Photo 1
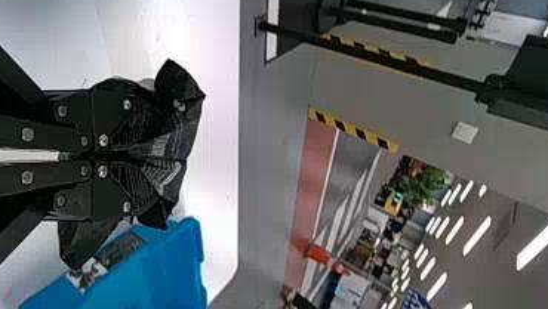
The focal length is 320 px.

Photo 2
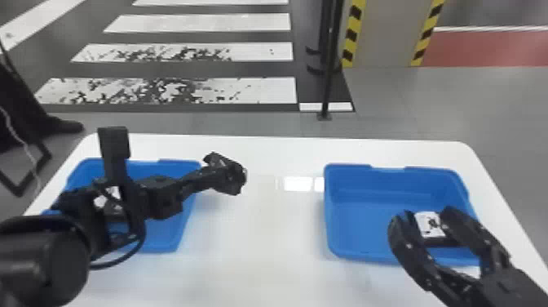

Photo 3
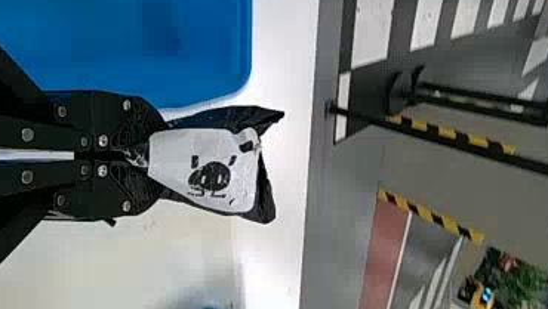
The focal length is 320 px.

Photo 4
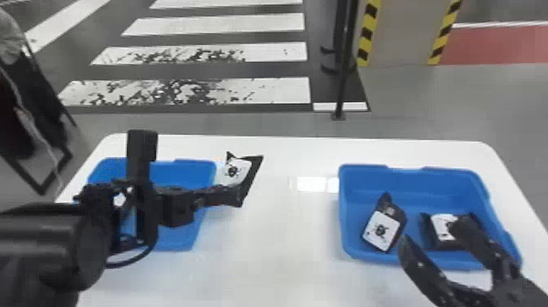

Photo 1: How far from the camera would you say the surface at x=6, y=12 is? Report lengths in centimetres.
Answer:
23.8 centimetres.
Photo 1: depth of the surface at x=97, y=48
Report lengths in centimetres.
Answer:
30.6 centimetres.
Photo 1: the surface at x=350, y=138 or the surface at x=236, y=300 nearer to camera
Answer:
The surface at x=236, y=300.
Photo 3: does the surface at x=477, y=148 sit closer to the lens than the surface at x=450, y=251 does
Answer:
Yes.
